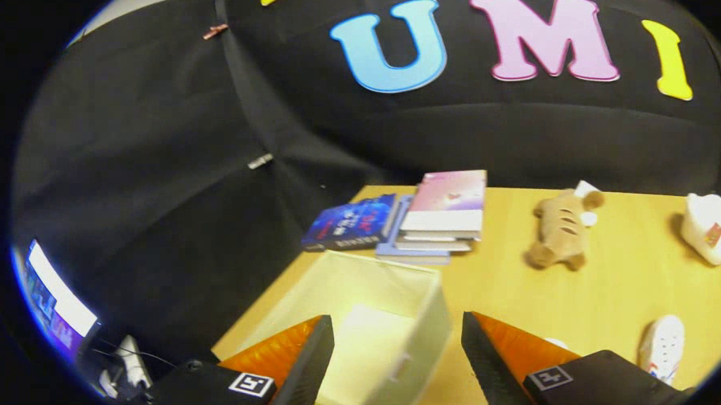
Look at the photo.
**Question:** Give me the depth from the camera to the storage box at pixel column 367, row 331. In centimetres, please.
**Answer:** 40.4 cm

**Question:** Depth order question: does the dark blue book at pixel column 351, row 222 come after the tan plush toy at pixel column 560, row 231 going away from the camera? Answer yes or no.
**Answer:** yes

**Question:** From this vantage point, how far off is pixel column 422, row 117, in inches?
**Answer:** 28.7 in

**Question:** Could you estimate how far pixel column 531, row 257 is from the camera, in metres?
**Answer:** 0.405 m

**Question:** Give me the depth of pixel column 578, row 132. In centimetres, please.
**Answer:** 50.3 cm

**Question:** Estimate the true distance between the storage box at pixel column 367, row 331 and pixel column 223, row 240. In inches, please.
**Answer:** 31.2 in

